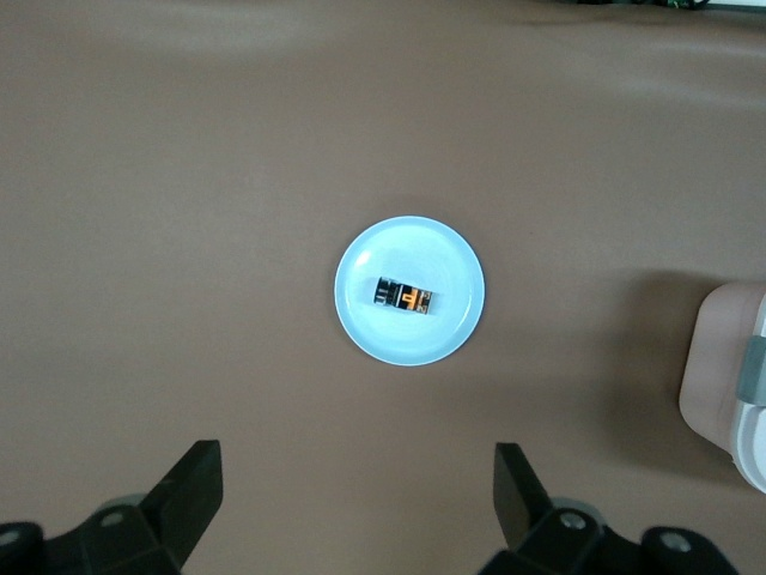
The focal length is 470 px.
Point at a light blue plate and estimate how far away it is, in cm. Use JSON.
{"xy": [413, 250], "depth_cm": 58.8}
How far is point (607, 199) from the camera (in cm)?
58.5
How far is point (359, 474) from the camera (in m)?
0.602
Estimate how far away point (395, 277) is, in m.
0.590
